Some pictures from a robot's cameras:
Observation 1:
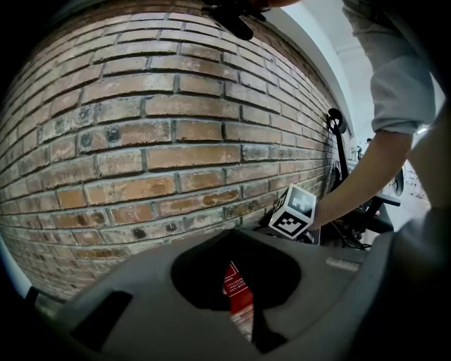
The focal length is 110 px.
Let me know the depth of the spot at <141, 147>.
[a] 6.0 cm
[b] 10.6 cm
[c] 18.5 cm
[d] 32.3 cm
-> c
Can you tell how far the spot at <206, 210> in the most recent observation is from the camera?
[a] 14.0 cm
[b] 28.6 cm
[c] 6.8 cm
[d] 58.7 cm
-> b
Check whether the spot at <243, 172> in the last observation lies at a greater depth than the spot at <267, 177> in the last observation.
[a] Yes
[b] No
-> b
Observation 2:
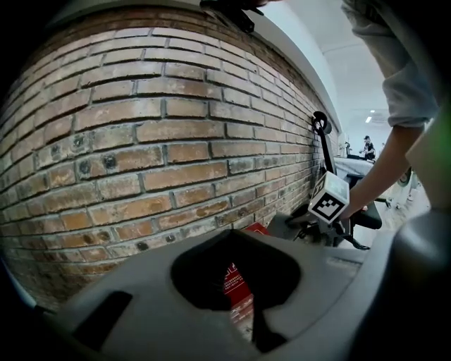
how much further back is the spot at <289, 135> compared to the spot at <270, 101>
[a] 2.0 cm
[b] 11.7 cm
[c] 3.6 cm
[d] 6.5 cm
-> b
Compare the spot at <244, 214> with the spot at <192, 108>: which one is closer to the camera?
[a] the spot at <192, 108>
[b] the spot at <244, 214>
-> a
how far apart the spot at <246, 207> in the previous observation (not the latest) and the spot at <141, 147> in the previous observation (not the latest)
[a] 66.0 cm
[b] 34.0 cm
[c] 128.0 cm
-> b
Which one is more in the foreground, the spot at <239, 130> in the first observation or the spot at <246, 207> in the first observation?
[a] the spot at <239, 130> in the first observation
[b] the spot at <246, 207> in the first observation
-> a
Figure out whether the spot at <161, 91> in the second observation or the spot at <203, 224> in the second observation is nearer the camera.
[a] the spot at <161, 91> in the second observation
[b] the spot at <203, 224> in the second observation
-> a
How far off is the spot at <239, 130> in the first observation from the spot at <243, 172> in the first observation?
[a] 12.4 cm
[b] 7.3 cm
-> a
